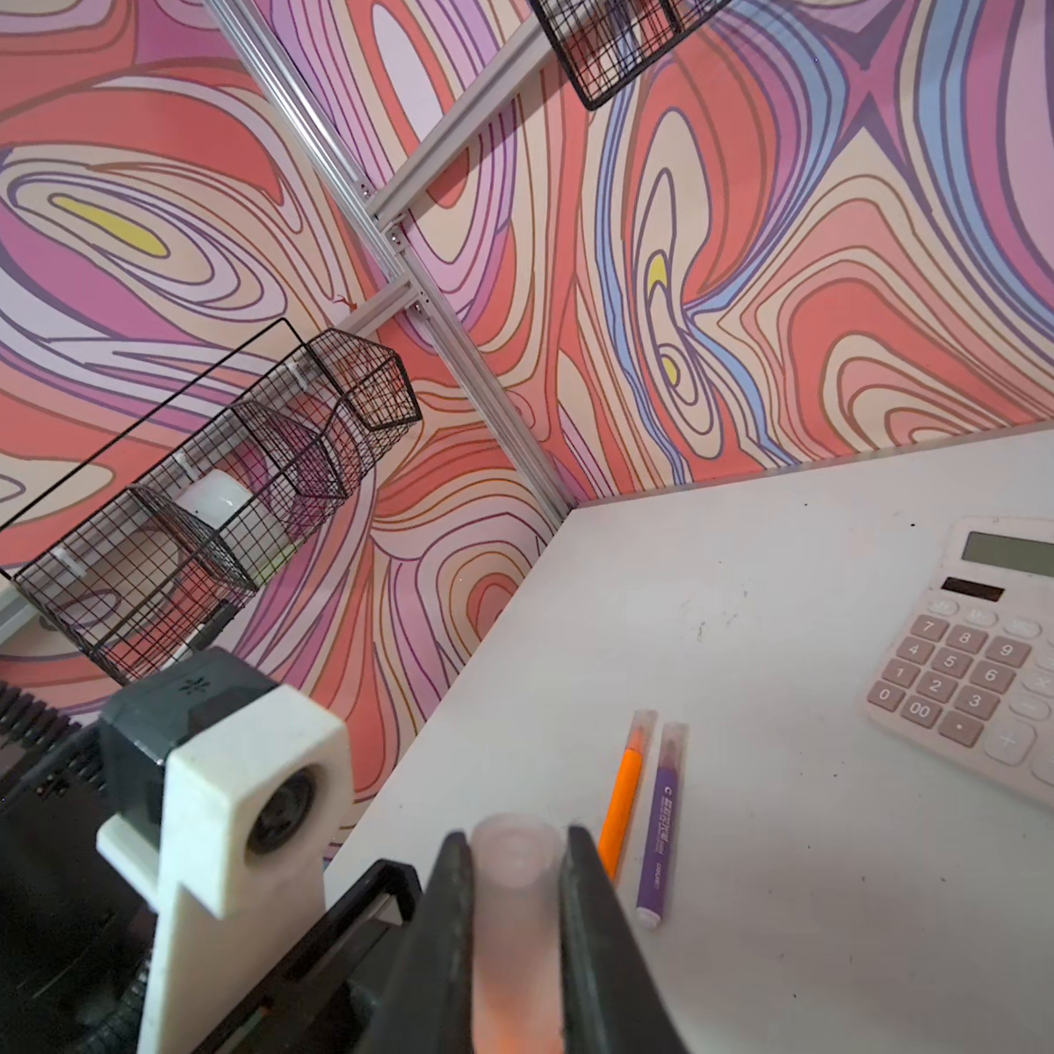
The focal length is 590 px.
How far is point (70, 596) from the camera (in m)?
0.532
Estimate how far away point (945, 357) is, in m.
0.509
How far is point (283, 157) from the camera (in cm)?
71.5
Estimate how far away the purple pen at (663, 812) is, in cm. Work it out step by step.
Actual size ~ 13.2 cm
Edge pixels: (648, 919), (677, 725)
Apparent size = sqrt((677 - 648)**2 + (919 - 725)**2) = 196 px
Depth = focal length * actual size / apparent size = 590 * 13.2 / 196 = 39.7 cm
